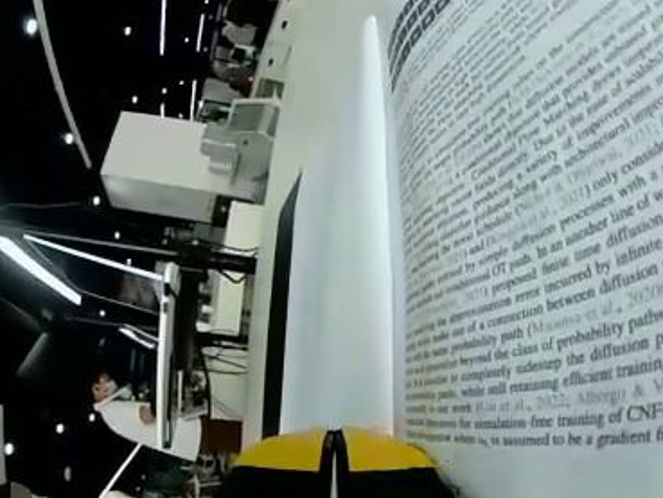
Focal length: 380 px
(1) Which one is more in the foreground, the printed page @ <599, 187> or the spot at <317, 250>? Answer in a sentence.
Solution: Of the printed page @ <599, 187> and the spot at <317, 250>, the lower depth value goes to the printed page @ <599, 187>.
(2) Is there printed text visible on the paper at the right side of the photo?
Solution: Yes, the paper on the right is covered in lines of printed text.
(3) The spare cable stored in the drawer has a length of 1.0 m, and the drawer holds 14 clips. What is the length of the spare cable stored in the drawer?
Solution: The spare cable is 1.0 m long.
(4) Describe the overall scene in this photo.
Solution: A sheet of printed text curves along the right side, next to a pale surface, with yellow and black gripper tips at the bottom edge. The view is turned sideways, and the left side shows a dim room with bright lights, a white box-like object and assorted equipment. A person in a white top is partly visible at the lower left.
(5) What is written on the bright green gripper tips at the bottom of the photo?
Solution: The tips are yellow and black, not green.
